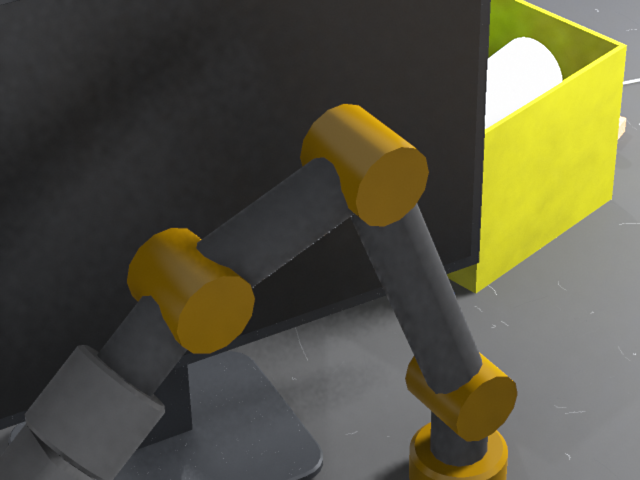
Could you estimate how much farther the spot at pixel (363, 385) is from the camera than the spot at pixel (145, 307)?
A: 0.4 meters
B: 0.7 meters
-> A
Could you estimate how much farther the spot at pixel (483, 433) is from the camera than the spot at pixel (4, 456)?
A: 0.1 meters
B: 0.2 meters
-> B
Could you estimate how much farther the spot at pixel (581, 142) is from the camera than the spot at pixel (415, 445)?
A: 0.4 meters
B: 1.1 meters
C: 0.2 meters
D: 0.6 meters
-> C
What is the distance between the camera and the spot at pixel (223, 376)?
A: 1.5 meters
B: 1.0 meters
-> A
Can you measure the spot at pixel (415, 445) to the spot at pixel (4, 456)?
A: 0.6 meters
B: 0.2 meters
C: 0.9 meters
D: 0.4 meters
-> D
